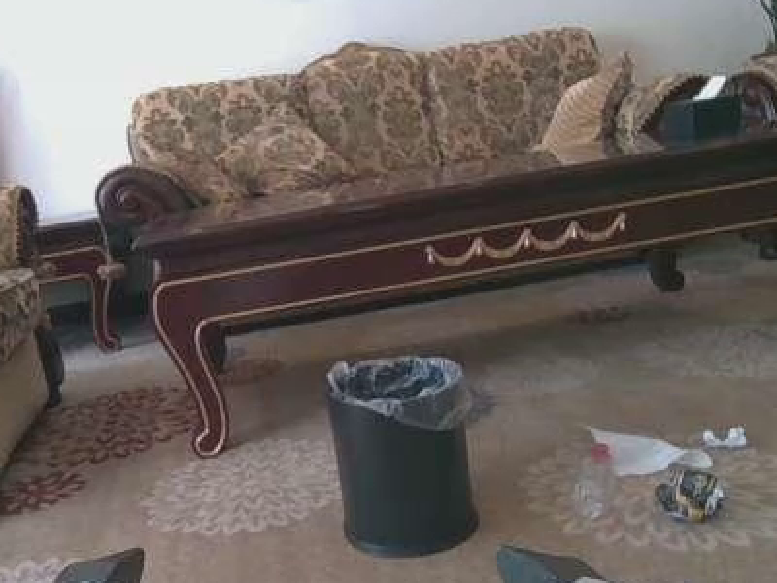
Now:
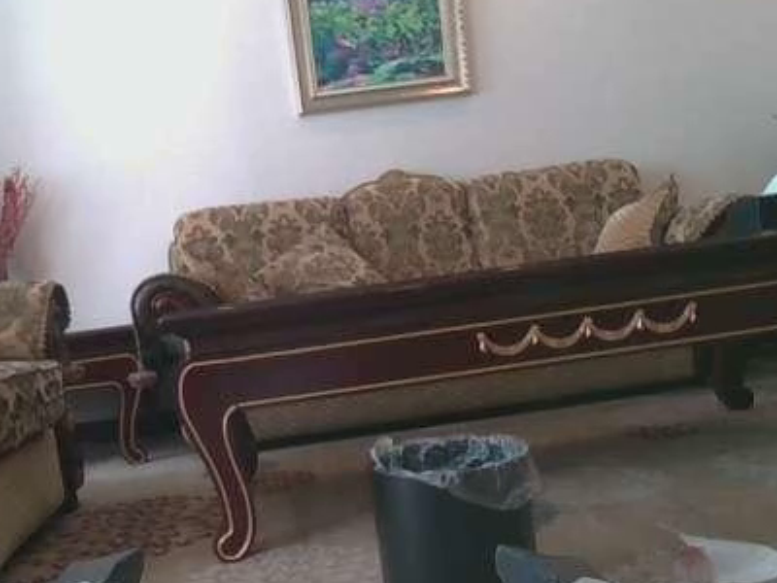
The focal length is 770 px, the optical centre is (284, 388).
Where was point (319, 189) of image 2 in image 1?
[278, 63]
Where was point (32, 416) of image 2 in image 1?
[16, 330]
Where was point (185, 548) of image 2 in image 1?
[166, 444]
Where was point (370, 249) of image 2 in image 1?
[328, 129]
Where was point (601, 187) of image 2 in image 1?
[559, 59]
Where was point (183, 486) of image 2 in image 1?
[158, 376]
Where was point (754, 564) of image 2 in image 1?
[650, 456]
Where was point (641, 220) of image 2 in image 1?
[594, 99]
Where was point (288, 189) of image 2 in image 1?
[247, 61]
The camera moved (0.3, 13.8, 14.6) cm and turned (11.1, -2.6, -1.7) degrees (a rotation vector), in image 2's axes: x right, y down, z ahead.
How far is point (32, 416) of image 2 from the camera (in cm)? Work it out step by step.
Same point in image 1: (16, 330)
Lens distortion: small
With the camera's turn undone = (16, 330) rotated by (-11.1, 2.6, 1.7) degrees = (53, 472)
Shift in y = 472 - 416 = 56 px
Pixels from centre = 472 - 388 = 84 px
Depth = (focal length * move down - pixels from centre * move ahead) / shift = (770 * 13.8 - 84 * 14.6) / 56 = (10626 - 1226.4) / 56 = 9399.6 / 56 = 167.8 cm
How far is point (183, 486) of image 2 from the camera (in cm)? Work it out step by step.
Same point in image 1: (158, 376)
Lens distortion: small
With the camera's turn undone = (158, 376) rotated by (-11.1, 2.6, 1.7) degrees = (190, 523)
Shift in y = 523 - 486 = 37 px
Pixels from centre = 523 - 388 = 135 px
Depth = (focal length * move down - pixels from centre * move ahead) / shift = (770 * 13.8 - 135 * 14.6) / 37 = (10626 - 1971) / 37 = 8655 / 37 = 233.9 cm
